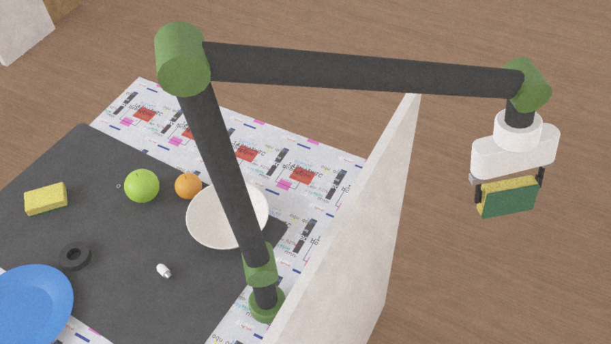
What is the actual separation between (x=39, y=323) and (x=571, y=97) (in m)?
2.420

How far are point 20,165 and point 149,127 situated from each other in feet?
4.182

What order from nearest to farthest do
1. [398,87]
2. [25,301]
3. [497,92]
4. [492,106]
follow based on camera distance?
1. [398,87]
2. [497,92]
3. [25,301]
4. [492,106]

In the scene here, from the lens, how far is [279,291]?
3.768ft

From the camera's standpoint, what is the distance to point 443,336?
189.9cm

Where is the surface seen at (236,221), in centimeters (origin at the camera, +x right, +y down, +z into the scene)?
(-10.8, 7.8, 86.6)

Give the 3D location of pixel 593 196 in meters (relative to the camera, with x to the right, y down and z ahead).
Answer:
(1.176, 0.102, 2.243)

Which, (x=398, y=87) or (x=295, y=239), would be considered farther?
(x=295, y=239)

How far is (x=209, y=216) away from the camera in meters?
1.307

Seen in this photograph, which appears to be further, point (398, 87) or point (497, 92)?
point (497, 92)

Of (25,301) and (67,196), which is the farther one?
(67,196)

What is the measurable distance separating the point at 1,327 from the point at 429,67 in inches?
39.91

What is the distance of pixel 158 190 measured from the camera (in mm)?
1337

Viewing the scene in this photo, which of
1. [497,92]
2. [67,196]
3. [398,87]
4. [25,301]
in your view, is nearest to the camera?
[398,87]

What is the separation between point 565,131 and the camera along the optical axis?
2473 mm

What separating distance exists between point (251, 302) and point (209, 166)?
467 millimetres

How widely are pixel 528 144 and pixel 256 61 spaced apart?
1.631 ft

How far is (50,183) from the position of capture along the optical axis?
54.88 inches

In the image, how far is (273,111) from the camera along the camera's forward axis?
8.583 ft

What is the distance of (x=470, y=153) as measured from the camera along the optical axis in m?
2.412

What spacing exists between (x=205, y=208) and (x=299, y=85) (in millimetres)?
685

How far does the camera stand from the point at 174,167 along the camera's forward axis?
1417 mm

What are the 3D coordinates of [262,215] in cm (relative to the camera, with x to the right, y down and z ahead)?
(-10.1, 10.1, 128.3)
